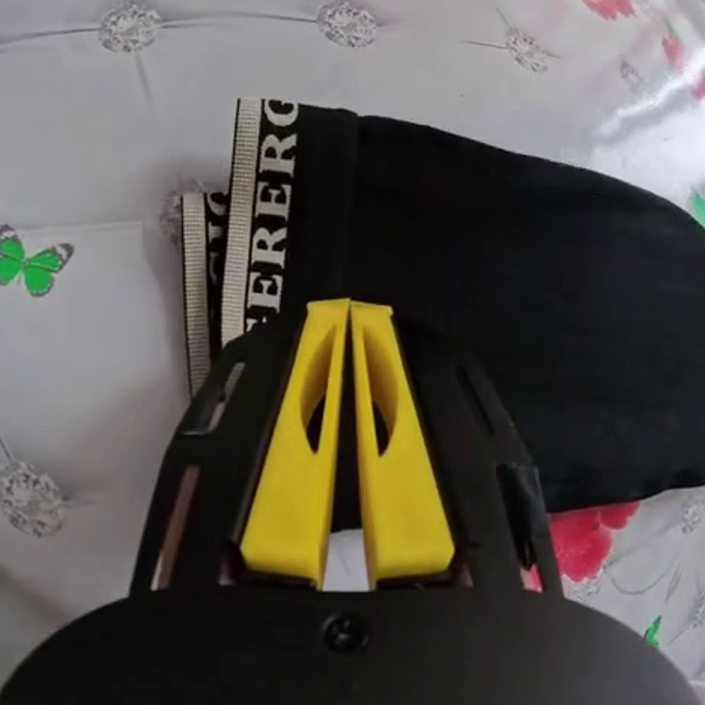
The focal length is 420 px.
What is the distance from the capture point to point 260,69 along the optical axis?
0.202 meters

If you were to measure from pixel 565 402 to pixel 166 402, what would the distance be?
222mm

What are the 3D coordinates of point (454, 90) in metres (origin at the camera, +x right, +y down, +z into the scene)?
(0.066, -0.166, 0.233)

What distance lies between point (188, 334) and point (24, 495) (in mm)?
119

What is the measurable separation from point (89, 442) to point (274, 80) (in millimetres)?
214

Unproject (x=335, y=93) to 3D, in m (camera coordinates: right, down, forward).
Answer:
(-0.010, -0.147, 0.213)

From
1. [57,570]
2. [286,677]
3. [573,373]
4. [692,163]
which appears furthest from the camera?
[692,163]

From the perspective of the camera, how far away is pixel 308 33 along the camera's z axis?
0.208m

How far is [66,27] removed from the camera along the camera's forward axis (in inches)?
6.67

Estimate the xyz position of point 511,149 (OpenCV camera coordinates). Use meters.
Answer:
(0.105, -0.130, 0.242)

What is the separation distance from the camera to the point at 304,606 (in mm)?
54

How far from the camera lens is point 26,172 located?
168 millimetres

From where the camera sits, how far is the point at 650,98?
0.949ft

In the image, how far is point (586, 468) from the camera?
240 mm

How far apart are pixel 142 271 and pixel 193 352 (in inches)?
1.86

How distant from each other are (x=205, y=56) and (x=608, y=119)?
30.4 centimetres

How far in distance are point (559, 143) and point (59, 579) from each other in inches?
16.06

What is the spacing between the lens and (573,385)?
238 millimetres

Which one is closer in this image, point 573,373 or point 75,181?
point 75,181

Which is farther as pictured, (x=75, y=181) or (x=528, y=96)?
(x=528, y=96)

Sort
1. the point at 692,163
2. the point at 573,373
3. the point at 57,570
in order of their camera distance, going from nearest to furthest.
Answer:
the point at 57,570, the point at 573,373, the point at 692,163

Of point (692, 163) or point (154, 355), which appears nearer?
point (154, 355)

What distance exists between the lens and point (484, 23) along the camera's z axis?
242 millimetres
